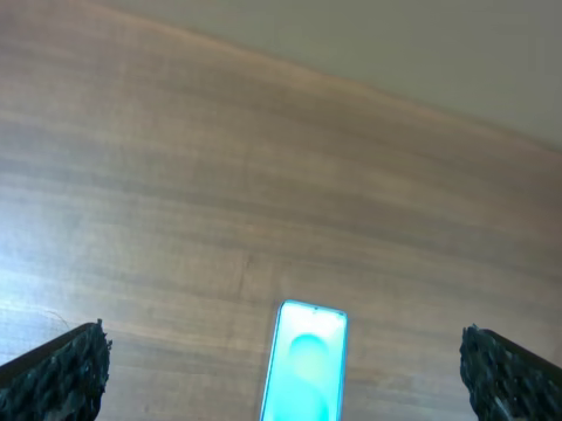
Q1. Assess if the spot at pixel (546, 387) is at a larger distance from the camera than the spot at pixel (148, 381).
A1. no

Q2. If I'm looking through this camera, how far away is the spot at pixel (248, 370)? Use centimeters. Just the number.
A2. 33.9

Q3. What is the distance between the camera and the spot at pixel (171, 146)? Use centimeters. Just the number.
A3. 41.8

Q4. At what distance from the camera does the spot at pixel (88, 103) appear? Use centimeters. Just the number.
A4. 41.7

